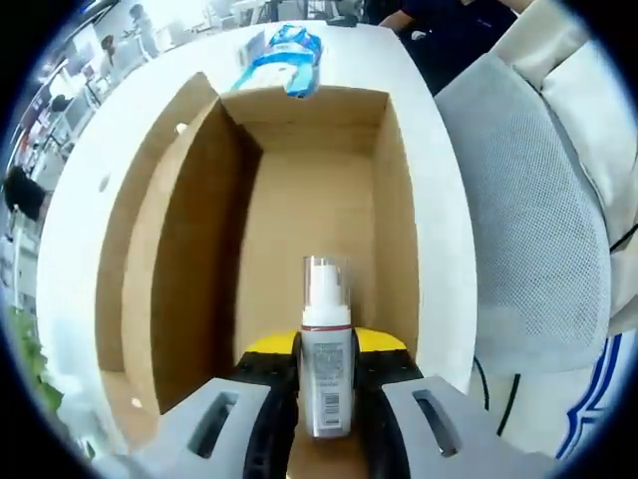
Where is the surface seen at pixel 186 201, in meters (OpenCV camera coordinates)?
(-0.102, -0.027, 0.127)

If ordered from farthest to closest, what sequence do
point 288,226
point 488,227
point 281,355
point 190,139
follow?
1. point 488,227
2. point 288,226
3. point 190,139
4. point 281,355

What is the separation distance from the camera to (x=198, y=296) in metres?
0.142

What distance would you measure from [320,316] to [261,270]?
0.322ft

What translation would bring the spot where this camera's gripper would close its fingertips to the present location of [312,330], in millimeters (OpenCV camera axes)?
(-5, -1, -20)

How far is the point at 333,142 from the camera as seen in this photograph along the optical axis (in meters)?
0.208

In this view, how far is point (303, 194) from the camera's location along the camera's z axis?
0.211 metres

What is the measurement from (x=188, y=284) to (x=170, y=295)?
0.021 metres

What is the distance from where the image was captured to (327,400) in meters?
0.089

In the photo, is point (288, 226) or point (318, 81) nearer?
point (288, 226)

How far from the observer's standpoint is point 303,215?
0.671ft

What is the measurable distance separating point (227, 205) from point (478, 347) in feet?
1.087

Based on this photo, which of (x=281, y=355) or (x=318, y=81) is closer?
(x=281, y=355)

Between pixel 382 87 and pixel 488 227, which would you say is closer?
pixel 488 227

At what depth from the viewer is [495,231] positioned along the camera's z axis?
0.223 m

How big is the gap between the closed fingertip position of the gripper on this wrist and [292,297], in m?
0.063

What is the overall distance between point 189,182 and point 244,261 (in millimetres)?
91

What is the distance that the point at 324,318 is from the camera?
107 mm

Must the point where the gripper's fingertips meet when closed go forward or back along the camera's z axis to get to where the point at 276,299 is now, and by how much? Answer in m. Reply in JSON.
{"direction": "forward", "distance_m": 0.056}

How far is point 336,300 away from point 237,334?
117 millimetres

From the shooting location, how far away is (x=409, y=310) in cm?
10.8

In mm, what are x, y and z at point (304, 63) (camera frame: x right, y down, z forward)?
(-34, -274, 245)

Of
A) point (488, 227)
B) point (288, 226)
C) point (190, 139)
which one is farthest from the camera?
point (488, 227)

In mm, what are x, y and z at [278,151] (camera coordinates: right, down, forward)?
(-54, -99, 222)

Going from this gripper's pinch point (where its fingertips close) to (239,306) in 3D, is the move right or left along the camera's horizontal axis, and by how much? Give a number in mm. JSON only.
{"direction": "left", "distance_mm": 77}

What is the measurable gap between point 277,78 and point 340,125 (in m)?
0.145

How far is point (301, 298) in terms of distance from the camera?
181mm
